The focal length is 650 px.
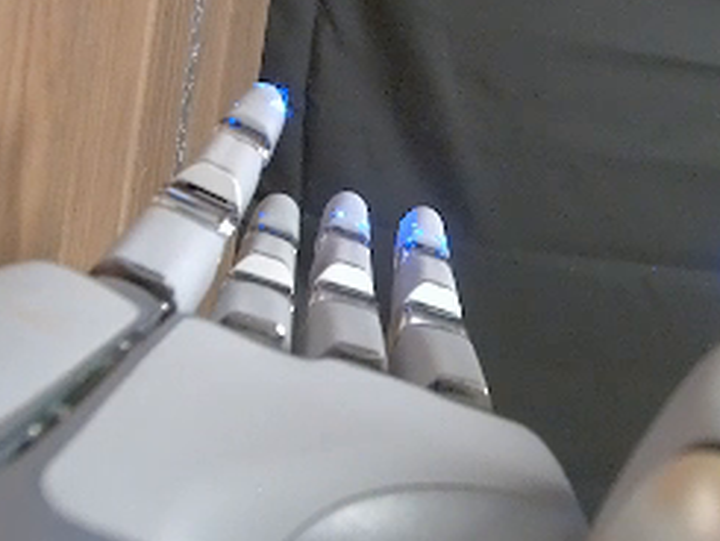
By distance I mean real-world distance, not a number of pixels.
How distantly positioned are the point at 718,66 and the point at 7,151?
674mm

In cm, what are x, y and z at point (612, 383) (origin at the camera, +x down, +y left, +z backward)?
(11.1, -27.3, -69.3)

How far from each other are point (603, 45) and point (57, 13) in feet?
1.852

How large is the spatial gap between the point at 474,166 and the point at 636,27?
215 millimetres

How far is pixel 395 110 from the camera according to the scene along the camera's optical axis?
64.2 centimetres

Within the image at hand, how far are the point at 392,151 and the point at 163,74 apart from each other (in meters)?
0.343

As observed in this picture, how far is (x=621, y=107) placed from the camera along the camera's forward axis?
64.6 centimetres

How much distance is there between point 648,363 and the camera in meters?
0.691

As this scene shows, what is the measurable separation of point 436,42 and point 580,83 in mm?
154

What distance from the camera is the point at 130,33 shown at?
0.279 metres

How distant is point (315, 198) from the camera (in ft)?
2.146

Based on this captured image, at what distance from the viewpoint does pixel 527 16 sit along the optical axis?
630 mm

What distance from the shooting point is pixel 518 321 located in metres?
0.677

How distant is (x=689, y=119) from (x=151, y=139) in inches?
21.97

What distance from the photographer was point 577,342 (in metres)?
0.683

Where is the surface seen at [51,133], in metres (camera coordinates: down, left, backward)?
(-0.043, 0.103, -0.226)

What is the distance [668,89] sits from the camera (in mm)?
644

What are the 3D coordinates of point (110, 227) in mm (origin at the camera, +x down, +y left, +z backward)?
(-19, 108, -296)
